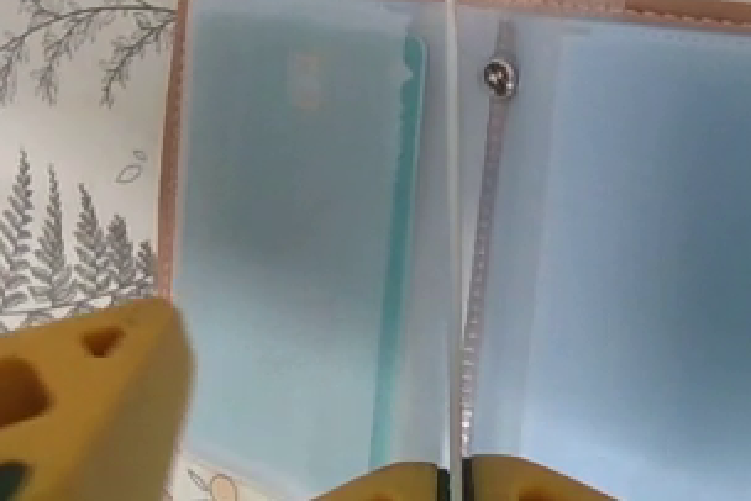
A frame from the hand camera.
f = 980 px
How long is the teal credit card in reality in cm? Return JSON.
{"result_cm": 9.5}
How far is the teal credit card from where the picture was taken in cm? Return JSON.
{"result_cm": 17.5}
